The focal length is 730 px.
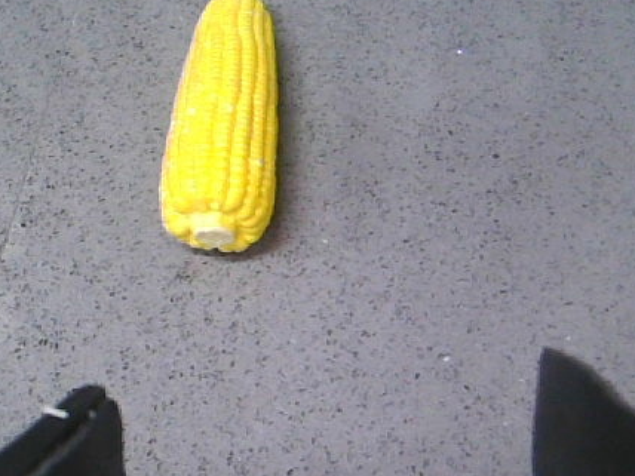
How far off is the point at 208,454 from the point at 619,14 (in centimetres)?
35.0

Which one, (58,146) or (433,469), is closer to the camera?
(433,469)

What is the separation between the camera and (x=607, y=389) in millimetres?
107

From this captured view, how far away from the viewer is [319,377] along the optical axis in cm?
30.2

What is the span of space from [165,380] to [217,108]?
0.401ft

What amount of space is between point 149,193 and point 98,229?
0.099 feet

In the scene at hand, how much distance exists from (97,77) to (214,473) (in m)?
0.236

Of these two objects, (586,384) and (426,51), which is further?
(426,51)

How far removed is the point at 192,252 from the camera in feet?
1.113

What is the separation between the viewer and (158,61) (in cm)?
41.7

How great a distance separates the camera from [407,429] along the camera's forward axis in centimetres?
28.9

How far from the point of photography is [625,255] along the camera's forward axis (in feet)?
1.108

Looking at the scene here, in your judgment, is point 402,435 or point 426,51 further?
point 426,51

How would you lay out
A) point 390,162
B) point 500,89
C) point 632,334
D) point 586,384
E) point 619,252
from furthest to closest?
point 500,89
point 390,162
point 619,252
point 632,334
point 586,384

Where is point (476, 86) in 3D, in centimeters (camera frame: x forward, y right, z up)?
(40.5, 8.8, 8.4)

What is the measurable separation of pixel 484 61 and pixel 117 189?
8.49 inches

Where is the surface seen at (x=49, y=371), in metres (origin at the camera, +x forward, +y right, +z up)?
(0.304, -0.111, -0.055)

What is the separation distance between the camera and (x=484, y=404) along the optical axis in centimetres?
29.6

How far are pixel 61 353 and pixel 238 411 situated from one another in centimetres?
8.0

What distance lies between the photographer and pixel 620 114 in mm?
391

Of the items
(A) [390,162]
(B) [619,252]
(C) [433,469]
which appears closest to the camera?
(C) [433,469]

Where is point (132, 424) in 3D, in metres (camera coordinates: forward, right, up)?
(0.291, -0.073, -0.074)

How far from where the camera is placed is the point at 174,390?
0.981 ft
